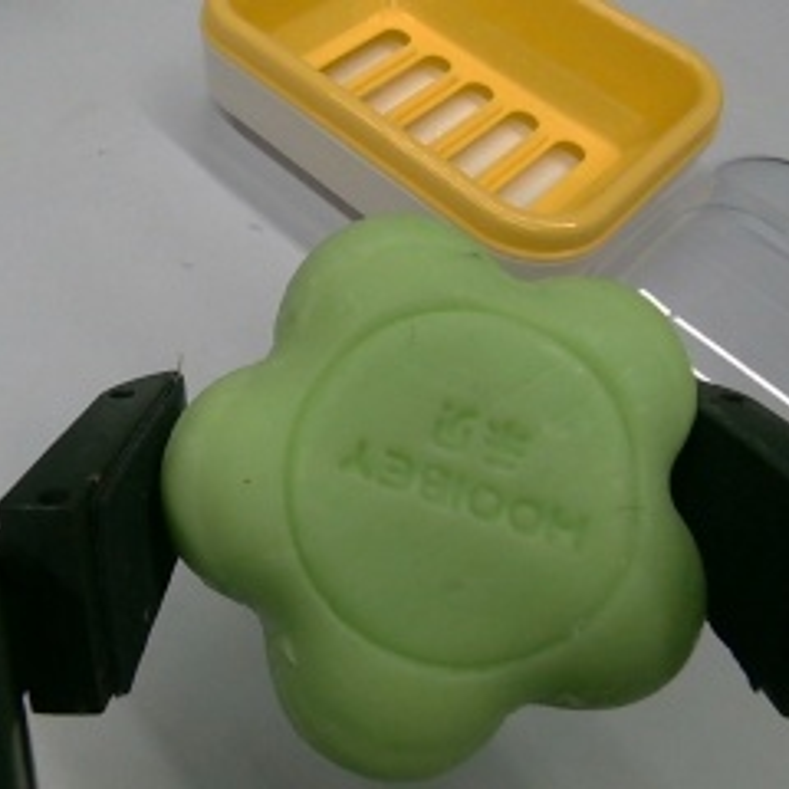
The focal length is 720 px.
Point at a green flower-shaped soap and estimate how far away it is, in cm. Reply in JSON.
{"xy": [419, 504], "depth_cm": 7.2}
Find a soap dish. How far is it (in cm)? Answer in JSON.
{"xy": [498, 113], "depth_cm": 21.7}
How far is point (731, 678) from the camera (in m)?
0.149
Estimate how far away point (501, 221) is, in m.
0.161
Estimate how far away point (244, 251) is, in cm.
19.5
